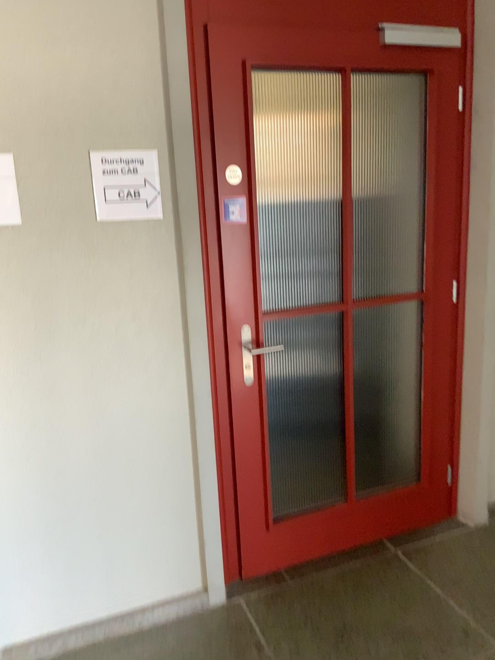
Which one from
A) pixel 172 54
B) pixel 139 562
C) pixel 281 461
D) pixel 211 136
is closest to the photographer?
pixel 172 54

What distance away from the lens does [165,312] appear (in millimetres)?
1893

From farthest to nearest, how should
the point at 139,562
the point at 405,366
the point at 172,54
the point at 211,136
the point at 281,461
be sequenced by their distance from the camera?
1. the point at 405,366
2. the point at 281,461
3. the point at 139,562
4. the point at 211,136
5. the point at 172,54

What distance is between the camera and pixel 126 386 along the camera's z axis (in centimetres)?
190

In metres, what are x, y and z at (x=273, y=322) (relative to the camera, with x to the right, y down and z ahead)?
(0.10, 0.00, 2.13)

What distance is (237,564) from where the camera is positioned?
227 centimetres

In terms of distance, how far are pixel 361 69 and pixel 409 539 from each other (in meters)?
2.00

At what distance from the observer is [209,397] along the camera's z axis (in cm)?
207

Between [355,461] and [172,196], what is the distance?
1369 millimetres

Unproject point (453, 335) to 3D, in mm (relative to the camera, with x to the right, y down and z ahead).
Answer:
(924, 55, 2445)

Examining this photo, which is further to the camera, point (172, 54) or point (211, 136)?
point (211, 136)

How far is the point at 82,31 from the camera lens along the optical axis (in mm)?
1639

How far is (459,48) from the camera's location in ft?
7.03

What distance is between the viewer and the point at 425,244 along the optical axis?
244cm

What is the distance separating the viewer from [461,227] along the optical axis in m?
2.33

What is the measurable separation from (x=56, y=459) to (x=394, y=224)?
175 centimetres

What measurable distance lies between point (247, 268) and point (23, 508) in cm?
114

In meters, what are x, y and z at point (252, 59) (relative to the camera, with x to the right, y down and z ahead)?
(0.02, -0.91, 1.90)

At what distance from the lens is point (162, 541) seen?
2068 mm

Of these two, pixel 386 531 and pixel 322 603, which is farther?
pixel 386 531

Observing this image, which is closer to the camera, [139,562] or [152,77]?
[152,77]

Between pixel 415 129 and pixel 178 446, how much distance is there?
5.24ft

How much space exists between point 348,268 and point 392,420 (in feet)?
2.97
